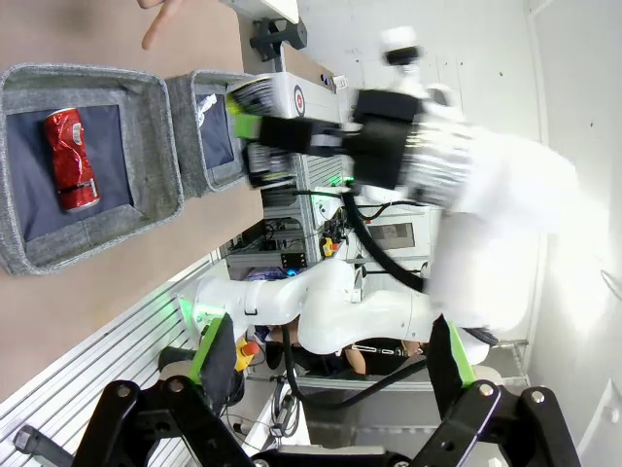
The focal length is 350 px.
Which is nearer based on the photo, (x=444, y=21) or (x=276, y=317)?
(x=276, y=317)

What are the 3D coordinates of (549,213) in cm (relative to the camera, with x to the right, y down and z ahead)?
(21.7, -2.2, 27.6)

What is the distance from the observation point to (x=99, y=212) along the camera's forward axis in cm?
43.9

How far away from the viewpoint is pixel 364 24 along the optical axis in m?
2.886

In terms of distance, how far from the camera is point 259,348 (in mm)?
1037

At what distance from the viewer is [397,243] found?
2.708 metres

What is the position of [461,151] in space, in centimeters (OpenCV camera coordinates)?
(12.5, -7.3, 27.7)

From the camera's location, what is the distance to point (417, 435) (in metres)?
2.699

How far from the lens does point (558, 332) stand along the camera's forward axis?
8.494 feet

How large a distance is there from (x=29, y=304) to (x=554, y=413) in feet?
1.583

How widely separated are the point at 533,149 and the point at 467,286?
0.507 feet

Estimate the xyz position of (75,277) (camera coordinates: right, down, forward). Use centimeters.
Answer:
(-32.2, 5.4, 39.7)

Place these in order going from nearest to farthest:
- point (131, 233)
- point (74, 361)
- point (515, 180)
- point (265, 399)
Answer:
point (515, 180) < point (131, 233) < point (74, 361) < point (265, 399)

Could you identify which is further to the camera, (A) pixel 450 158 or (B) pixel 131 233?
(B) pixel 131 233

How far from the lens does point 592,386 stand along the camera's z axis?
1.829 metres

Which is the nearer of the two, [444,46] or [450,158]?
[450,158]

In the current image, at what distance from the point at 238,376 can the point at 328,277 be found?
44.5 centimetres

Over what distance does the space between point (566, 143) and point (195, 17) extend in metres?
2.862

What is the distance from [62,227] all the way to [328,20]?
3.343m

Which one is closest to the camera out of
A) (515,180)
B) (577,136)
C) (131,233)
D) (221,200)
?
(515,180)

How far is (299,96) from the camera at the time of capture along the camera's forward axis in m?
1.779

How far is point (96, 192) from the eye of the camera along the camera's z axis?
384 mm

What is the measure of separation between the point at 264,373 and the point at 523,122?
3.031 metres
